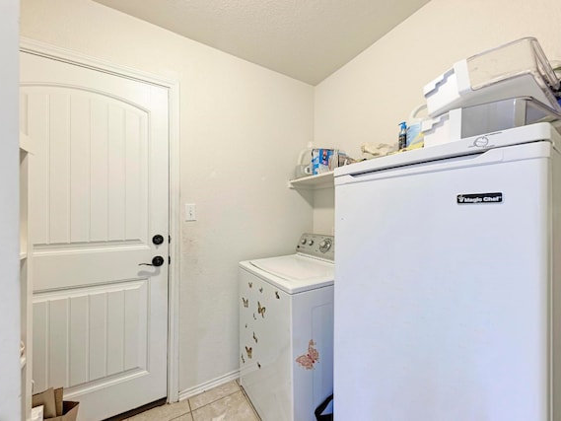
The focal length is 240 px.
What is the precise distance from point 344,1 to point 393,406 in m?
1.93

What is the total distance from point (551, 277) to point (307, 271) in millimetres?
1052

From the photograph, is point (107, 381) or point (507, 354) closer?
point (507, 354)

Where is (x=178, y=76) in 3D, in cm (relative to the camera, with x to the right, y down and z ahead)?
(-69, -91, 159)

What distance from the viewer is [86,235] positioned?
133cm

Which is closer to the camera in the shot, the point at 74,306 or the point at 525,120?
the point at 525,120

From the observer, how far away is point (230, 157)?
1.79 m

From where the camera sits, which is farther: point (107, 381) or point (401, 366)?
point (107, 381)

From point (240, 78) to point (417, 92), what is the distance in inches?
49.5

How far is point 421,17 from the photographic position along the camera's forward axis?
4.65ft

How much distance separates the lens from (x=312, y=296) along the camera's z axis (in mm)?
1222

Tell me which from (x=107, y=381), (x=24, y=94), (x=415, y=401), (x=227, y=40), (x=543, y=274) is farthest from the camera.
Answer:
(x=227, y=40)

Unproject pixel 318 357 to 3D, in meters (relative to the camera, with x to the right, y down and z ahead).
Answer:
(0.20, 0.76, 1.22)

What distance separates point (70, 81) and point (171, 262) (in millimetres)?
1171

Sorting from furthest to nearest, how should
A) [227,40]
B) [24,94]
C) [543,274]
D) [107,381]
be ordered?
[227,40], [107,381], [24,94], [543,274]

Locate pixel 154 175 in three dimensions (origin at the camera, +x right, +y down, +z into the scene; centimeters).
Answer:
(-81, -22, 151)

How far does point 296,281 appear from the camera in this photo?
1251mm

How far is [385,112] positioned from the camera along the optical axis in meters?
1.63

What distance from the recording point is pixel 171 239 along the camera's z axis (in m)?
1.56

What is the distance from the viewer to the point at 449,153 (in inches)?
25.2

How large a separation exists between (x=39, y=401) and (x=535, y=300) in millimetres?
1863

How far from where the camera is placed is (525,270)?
52cm

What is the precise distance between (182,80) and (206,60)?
0.25 m
